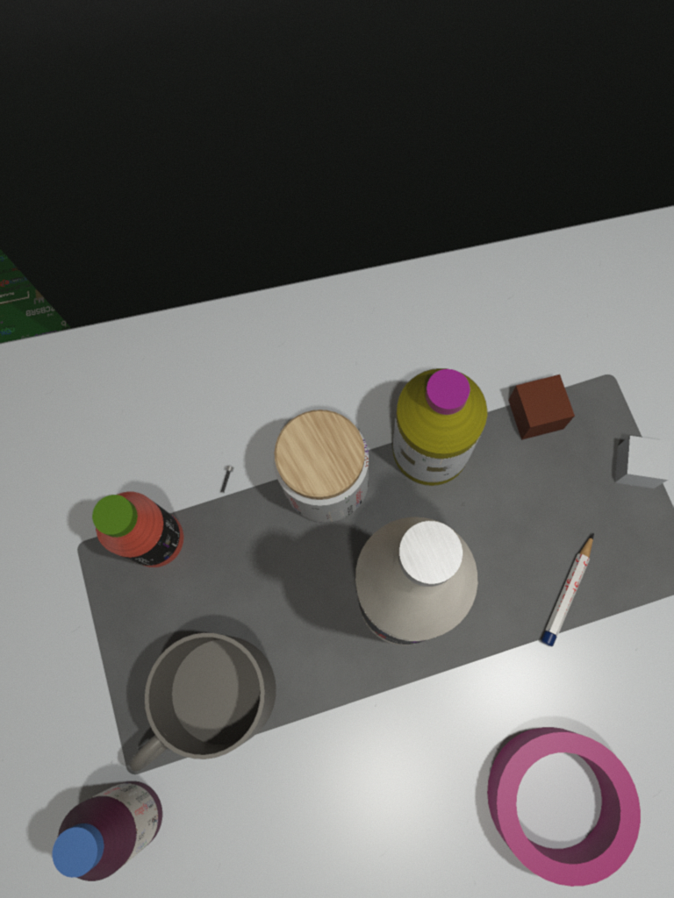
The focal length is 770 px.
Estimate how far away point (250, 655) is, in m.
0.58
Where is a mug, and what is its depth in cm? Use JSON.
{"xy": [206, 697], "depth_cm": 63.9}
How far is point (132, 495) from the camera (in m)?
0.60
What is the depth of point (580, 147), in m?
0.99
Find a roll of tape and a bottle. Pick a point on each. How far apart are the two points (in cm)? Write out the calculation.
Roll of tape: pixel (610, 823), depth ≈ 58.1 cm
Bottle: pixel (437, 425), depth ≈ 56.1 cm
Offset in the image plane ≈ 32.9 cm
Depth offset = 58.1 - 56.1 = 2.0 cm
Distance = sqrt(offset in the image plane^2 + depth offset^2) = sqrt(32.9^2 + 2.0^2) = 33.0 cm
